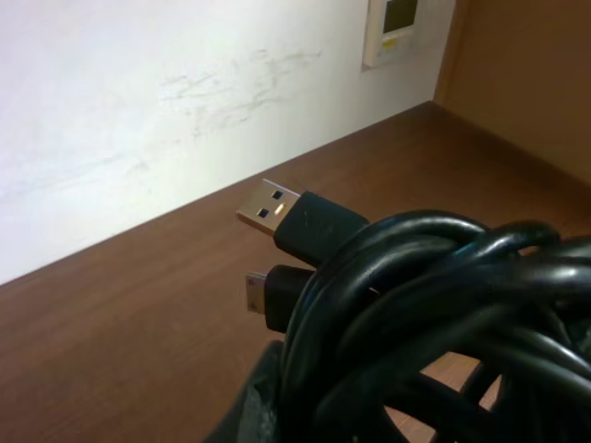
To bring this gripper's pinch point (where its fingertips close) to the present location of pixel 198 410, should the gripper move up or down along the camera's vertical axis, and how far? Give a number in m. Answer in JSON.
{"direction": "down", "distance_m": 0.168}

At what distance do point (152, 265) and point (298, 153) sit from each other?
1.076 ft

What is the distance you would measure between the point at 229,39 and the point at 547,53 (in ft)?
1.79

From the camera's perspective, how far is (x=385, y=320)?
0.08 meters

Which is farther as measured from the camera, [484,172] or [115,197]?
[484,172]

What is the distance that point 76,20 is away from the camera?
17.02 inches

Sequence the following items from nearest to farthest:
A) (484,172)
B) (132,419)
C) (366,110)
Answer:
1. (132,419)
2. (484,172)
3. (366,110)

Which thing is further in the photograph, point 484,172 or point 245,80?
point 484,172

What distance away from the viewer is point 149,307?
1.721 feet

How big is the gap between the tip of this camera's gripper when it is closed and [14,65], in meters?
0.48

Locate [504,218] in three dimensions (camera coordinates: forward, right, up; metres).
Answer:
(0.631, 0.340, 0.005)

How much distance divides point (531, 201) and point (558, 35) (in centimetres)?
28.3

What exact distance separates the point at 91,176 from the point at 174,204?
0.14 m

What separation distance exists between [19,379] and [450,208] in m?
0.63

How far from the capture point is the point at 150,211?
0.63 m

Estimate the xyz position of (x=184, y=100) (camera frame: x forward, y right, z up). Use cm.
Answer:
(55.4, -15.1, 16.6)

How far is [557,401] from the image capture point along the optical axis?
3.07 inches

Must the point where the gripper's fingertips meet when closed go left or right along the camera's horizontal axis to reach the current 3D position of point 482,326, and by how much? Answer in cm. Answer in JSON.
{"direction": "right", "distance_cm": 3.1}

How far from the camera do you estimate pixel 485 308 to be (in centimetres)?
7.3

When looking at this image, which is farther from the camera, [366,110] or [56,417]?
[366,110]

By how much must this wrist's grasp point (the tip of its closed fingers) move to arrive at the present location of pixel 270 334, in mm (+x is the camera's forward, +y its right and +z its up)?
(398, -35, -104)

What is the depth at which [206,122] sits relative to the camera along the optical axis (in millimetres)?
594

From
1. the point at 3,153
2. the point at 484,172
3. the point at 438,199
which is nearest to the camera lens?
the point at 3,153

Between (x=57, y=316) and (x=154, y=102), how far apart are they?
299mm

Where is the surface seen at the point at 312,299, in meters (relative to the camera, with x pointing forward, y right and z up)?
(0.087, 0.004, -0.017)

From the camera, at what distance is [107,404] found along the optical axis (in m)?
0.44

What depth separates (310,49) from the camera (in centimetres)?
62.8
